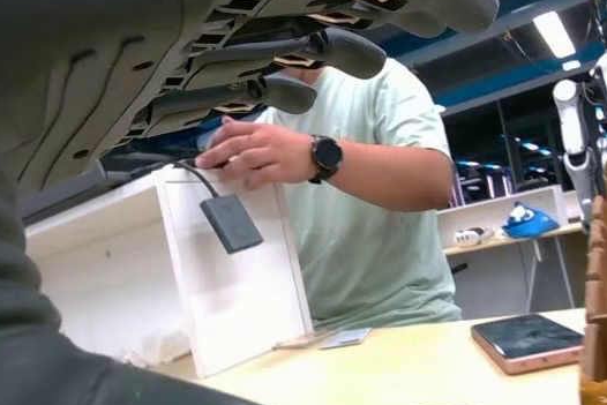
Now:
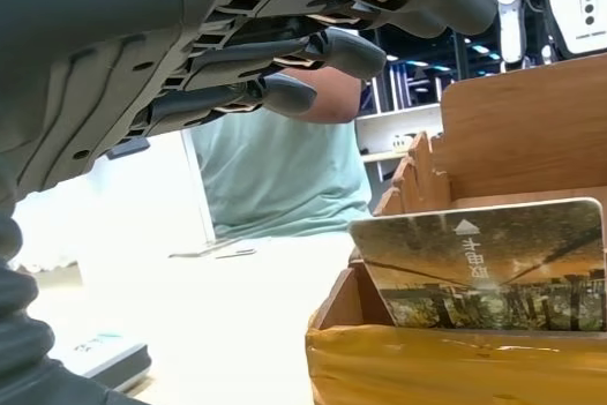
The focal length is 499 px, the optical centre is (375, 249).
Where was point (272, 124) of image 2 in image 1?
[362, 218]
